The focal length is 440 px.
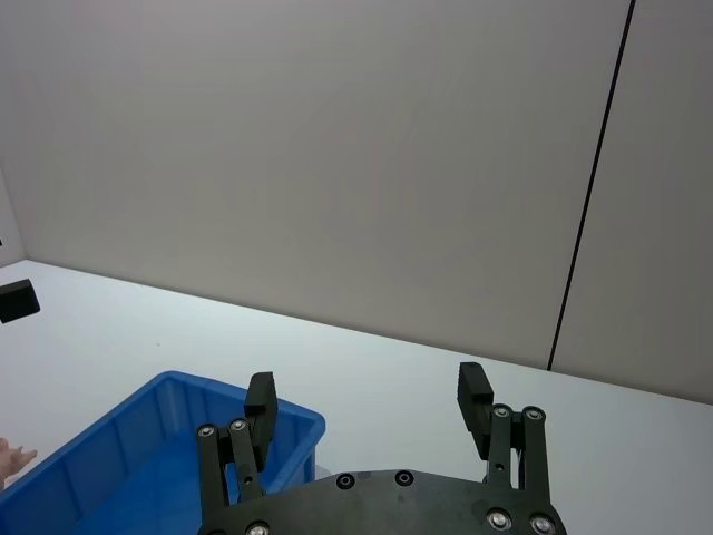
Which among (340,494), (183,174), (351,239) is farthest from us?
(183,174)

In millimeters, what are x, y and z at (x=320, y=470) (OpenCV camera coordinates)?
(-32, 192, 414)

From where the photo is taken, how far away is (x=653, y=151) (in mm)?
447

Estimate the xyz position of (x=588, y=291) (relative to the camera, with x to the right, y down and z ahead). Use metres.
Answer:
(0.281, 0.028, 0.523)

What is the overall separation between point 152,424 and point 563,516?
381 mm

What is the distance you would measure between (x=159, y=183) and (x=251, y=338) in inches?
11.34

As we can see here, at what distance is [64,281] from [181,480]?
1.774 ft

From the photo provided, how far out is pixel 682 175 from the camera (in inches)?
17.53

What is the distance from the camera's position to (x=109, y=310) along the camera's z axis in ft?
2.214

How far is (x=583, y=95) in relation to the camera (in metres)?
0.452

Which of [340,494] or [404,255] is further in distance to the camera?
[404,255]

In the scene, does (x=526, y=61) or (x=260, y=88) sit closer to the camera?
(x=526, y=61)

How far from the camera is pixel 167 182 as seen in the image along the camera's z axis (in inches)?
26.63

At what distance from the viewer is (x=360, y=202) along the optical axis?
58.1 centimetres

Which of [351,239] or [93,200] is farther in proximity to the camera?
[93,200]

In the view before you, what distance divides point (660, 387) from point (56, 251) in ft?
3.281

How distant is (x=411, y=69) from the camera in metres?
0.501

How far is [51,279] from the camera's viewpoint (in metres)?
0.773

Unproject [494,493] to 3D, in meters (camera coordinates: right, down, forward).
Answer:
(0.032, 0.051, 0.099)

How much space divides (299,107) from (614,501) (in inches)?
21.40

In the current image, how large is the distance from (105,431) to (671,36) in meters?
0.620

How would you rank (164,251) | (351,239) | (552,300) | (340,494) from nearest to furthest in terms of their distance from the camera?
(340,494) < (552,300) < (351,239) < (164,251)

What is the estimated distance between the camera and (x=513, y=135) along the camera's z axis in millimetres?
489
